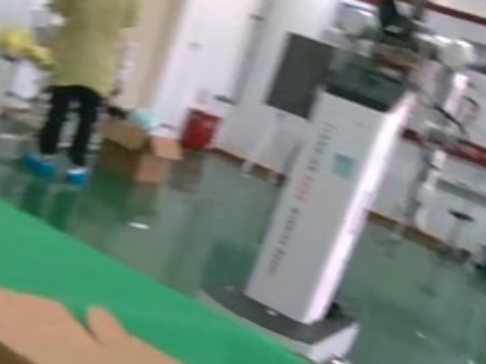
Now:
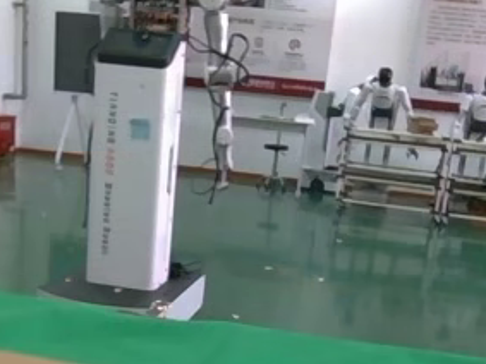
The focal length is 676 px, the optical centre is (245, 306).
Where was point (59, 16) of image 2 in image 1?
[290, 37]
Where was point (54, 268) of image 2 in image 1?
[211, 270]
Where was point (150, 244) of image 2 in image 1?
[317, 278]
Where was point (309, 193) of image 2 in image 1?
[482, 271]
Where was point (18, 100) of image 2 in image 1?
[227, 104]
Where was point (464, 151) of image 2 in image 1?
out of view
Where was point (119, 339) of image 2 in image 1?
out of view
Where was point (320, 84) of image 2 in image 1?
out of view
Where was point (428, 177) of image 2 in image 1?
out of view
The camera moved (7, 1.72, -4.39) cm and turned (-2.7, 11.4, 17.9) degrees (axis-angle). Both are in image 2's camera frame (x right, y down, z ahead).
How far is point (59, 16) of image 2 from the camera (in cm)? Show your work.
Match in image 1: (290, 37)
Lens distortion: small
With the camera's turn undone = (290, 37) rotated by (2.7, -11.4, -17.9) degrees = (63, 15)
Parallax in x = 63 - 59 = 4 px, too small to triangulate
Depth by eye ≈ 635.0 cm
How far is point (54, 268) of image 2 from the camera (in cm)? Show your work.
Match in image 1: (211, 270)
Lens distortion: small
With the camera's turn undone = (211, 270) rotated by (2.7, -11.4, -17.9) degrees = (60, 271)
Parallax in x = 60 - 54 = 6 px, too small to triangulate
Depth by eye ≈ 377.4 cm
